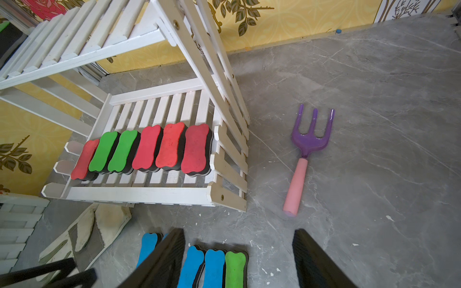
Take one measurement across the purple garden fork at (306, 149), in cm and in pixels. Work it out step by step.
True span ≈ 21.3 cm
Opposite edges: (289, 215), (317, 109)
Span in pixels = √((317 − 289)² + (215 − 109)²) = 110 px
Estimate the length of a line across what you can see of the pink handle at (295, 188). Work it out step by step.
True span ≈ 10.3 cm
Opposite edges: (289, 215), (303, 158)
Span in pixels = √((303 − 289)² + (215 − 158)²) = 59 px
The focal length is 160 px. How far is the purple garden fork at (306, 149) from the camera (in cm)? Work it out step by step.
Depth = focal length × true span / span in pixels = 160 × 21.3 / 110 = 31.0 cm
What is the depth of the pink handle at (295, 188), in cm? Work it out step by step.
Depth = focal length × true span / span in pixels = 160 × 10.3 / 59 = 27.9 cm
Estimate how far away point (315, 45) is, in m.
0.441
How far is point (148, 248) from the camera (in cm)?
33.3
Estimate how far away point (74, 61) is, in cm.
16.4
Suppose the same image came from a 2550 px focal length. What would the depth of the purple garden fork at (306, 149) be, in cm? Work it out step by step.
Depth = focal length × true span / span in pixels = 2550 × 21.3 / 110 = 493.8 cm
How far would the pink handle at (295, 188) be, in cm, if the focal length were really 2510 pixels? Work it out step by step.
Depth = focal length × true span / span in pixels = 2510 × 10.3 / 59 = 438.2 cm
